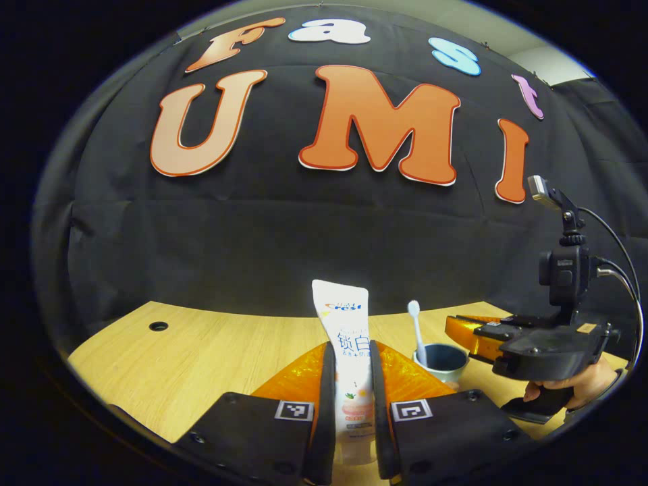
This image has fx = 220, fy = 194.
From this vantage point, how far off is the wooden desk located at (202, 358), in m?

0.311

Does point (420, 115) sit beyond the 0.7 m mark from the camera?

nope

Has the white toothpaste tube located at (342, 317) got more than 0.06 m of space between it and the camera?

yep

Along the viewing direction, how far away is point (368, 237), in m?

0.467

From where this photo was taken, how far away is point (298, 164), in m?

0.410

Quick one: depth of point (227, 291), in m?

0.498

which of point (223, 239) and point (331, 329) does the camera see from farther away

point (223, 239)

